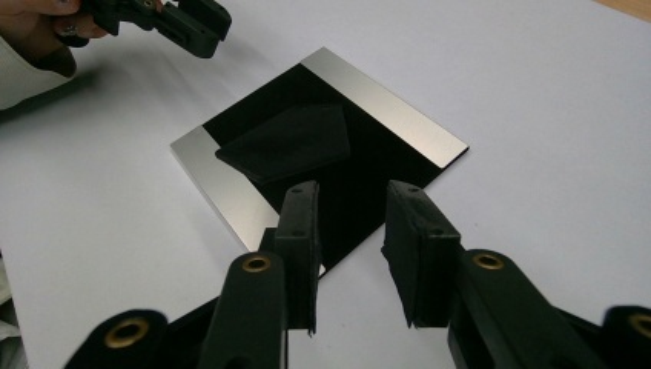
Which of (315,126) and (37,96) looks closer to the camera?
(315,126)

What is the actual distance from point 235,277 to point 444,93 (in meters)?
0.243

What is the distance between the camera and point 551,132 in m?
0.234

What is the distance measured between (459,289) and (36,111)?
370 mm

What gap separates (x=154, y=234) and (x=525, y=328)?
0.224 metres

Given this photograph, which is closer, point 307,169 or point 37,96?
point 307,169

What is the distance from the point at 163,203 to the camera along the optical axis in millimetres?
234

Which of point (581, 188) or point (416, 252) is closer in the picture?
point (416, 252)

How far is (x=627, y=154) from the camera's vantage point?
220 mm

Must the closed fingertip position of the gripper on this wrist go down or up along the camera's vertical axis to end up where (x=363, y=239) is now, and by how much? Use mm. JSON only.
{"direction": "down", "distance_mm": 27}

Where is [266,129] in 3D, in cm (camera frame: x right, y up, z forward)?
(-4.5, 4.1, 25.4)

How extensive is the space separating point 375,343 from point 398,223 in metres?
0.115

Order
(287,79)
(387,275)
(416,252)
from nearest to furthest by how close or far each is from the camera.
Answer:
(416,252)
(387,275)
(287,79)

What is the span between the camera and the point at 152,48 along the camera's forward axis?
0.324 metres

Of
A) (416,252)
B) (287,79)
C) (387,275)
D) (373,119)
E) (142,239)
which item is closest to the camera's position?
(416,252)

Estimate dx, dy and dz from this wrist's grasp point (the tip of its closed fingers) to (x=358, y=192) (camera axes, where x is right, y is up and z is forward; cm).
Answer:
(1.3, 0.1, 10.8)

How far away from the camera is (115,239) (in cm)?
22.3

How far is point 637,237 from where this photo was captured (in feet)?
0.631

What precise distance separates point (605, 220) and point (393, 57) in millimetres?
193

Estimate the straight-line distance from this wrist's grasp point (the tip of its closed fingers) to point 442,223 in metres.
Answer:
0.040

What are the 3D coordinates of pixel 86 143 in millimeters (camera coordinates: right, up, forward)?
(-193, 33, 268)

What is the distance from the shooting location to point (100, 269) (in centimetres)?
21.3

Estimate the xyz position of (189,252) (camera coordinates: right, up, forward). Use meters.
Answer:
(-0.087, -0.044, 0.214)

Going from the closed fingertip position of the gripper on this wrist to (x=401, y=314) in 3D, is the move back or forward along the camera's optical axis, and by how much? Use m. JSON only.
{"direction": "forward", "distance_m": 0.070}

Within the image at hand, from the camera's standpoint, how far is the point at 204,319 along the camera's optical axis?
0.063 meters

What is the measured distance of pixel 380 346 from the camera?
17.6 cm

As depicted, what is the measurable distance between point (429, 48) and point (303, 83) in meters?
0.115
